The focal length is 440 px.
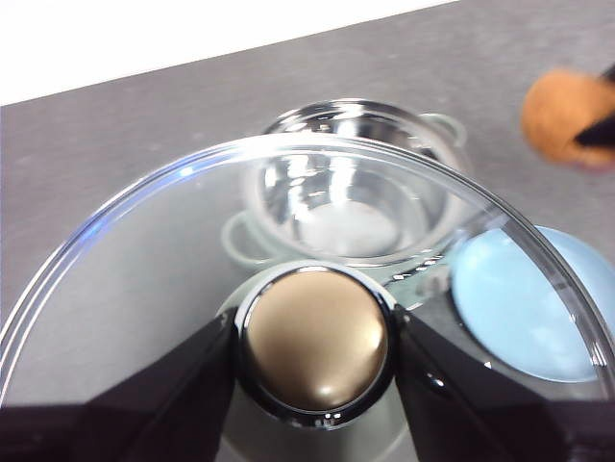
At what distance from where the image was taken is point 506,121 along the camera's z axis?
0.714m

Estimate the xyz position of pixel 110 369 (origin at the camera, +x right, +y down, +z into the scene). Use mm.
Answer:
(-219, 147, 470)

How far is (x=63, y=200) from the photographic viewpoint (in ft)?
2.021

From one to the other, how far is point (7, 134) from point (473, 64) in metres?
0.809

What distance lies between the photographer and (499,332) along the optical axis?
1.600ft

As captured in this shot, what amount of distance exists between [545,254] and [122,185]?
0.603 meters

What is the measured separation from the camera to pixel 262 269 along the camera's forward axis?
0.441 meters

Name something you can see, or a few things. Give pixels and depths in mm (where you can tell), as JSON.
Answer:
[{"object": "steamer", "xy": [355, 192]}, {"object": "plate", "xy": [523, 298], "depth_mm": 514}, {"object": "glass lid", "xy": [144, 270]}]

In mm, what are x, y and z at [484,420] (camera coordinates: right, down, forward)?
(28, 31, 72)

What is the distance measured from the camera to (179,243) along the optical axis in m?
0.562

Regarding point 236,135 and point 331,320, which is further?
point 236,135

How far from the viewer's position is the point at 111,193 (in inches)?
24.51

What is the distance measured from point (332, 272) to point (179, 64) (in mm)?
805

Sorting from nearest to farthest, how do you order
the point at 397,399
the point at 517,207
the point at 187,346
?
the point at 187,346, the point at 397,399, the point at 517,207

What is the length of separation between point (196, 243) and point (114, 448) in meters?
0.513

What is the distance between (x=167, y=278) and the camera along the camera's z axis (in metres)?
0.533

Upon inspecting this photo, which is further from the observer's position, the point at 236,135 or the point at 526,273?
the point at 236,135

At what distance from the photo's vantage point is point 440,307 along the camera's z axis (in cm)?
51.5
